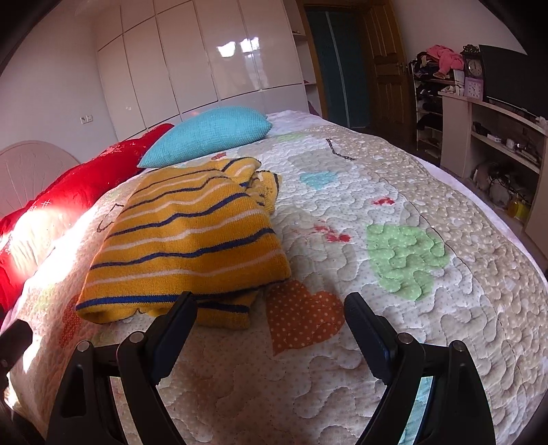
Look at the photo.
is the quilt seen at [411, 308] more distant from the lens than the sweater seen at [185, 240]
=> No
how far away is the blue pillow seen at [209, 134] from the camera in this shot
Use a full sentence.
=> In this image, the depth of the blue pillow seen at [209, 134] is roughly 20.8 inches.
the depth at the spot at pixel [318, 83]? Use a full sentence.
=> Along the camera's viewing axis, the spot at pixel [318, 83] is 82.9 inches out.
Given the spot at pixel [419, 220] and the spot at pixel [336, 99], return the one farther from the camera. Use a full sentence.
=> Comparing the spot at pixel [336, 99] and the spot at pixel [419, 220], the more distant object is the spot at pixel [336, 99].
Tell me how far into the scene the spot at pixel [246, 119] sits, measured from the camera. Use a full sentence.
=> The spot at pixel [246, 119] has a depth from the camera of 20.6 inches.
Estimate the camera's range to the spot at pixel [427, 296]. Use a full sentence.
=> The spot at pixel [427, 296] has a depth from the camera of 4.5 inches.
From the camera, how far is the spot at pixel [133, 87]? Use a full sentence.
=> Relative to the camera, the spot at pixel [133, 87] sits at a depth of 55.9 inches.
How far into the scene is the spot at pixel [173, 93], counting from the camera? Use a full sentence.
=> The spot at pixel [173, 93] appears at a camera distance of 61.8 inches.
